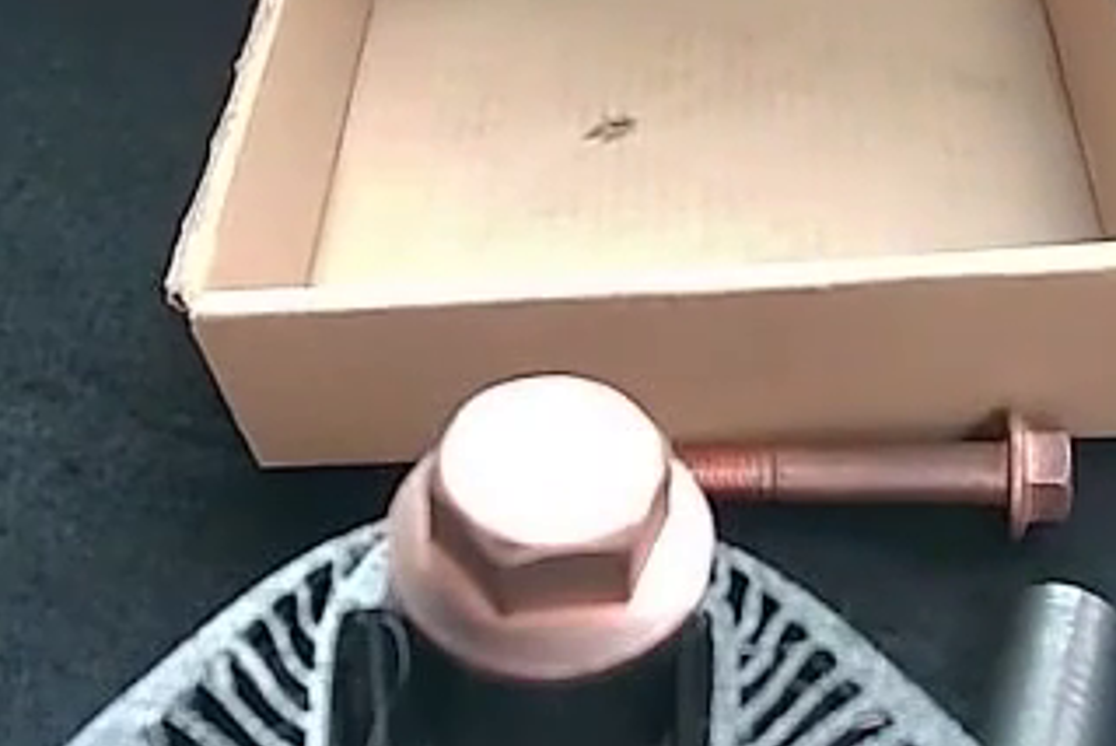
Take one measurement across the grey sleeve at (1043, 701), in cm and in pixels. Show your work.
Actual size ≈ 1.6 cm
Endpoints: (994, 690), (1110, 716)
Size in the image = √((1110 - 994)² + (716 - 690)²) = 119 px
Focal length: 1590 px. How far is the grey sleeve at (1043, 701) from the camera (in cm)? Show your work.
Distance = focal length × actual size / size in the image = 1590 × 1.6 / 119 = 21.4 cm
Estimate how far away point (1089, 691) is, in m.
0.230
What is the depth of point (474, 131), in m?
0.327
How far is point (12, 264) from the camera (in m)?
0.317
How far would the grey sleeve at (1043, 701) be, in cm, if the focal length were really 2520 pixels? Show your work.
Distance = focal length × actual size / size in the image = 2520 × 1.6 / 119 = 33.9 cm
